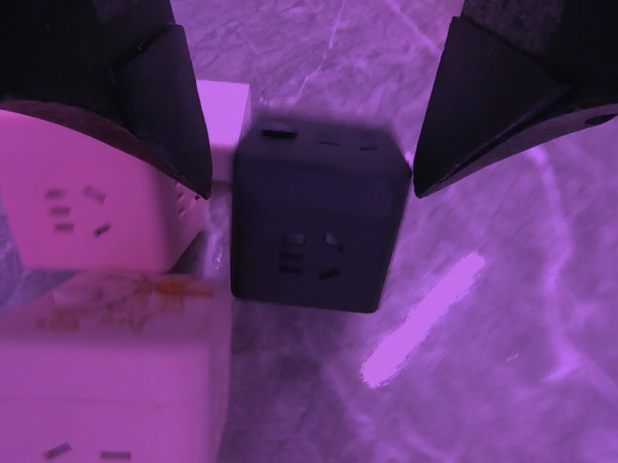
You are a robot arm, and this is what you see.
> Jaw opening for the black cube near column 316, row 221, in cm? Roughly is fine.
6
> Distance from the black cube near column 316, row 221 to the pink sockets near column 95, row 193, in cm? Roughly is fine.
8
